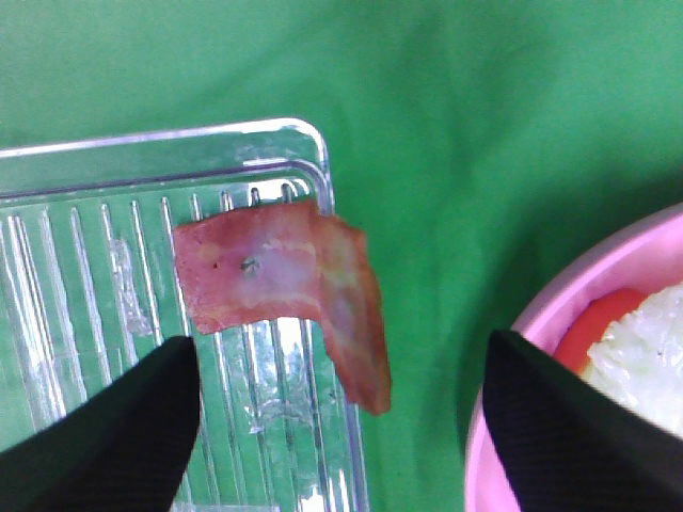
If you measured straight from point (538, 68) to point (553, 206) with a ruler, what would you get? Taking depth into account, point (538, 68) and point (553, 206) are 49 millimetres apart.
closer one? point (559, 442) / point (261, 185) Comparing point (559, 442) with point (261, 185), the nearer to the camera is point (559, 442).
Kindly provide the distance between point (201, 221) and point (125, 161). Taking depth into account, point (201, 221) and point (125, 161) are 34 millimetres apart.
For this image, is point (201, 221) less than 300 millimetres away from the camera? yes
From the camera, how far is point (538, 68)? Point (538, 68) lies at roughly 183 millimetres from the camera.
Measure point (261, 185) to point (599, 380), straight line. The distance of point (261, 185) from point (599, 380) is about 133 millimetres.
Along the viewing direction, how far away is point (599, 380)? From the lens, point (599, 380) is about 177 millimetres away.
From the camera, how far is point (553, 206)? From where the picture was taken, point (553, 206) is about 191 millimetres away.
